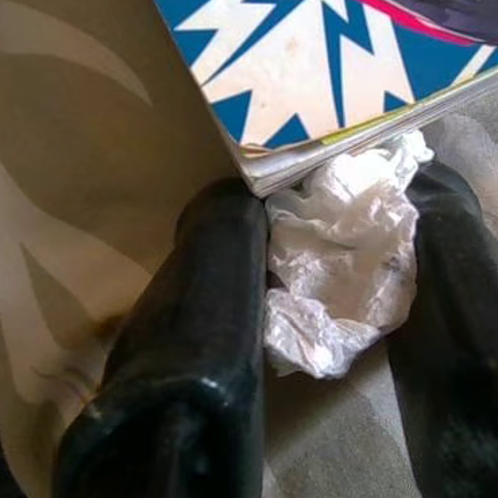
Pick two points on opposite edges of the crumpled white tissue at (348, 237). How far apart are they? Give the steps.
Real size ≈ 3.1 cm
Opposite edges: (346, 373), (350, 156)
Size in pixels = √((350 − 346)² + (373 − 156)²) = 217 px
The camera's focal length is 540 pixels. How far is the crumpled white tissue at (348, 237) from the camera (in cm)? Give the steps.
Distance from the camera = focal length × real size ÷ size in pixels = 540 × 3.1 ÷ 217 = 7.7 cm
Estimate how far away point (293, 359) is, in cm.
7.4
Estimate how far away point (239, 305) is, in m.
0.062
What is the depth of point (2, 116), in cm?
10.1
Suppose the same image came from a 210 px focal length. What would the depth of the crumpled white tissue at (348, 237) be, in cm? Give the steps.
Distance from the camera = focal length × real size ÷ size in pixels = 210 × 3.1 ÷ 217 = 3.0 cm
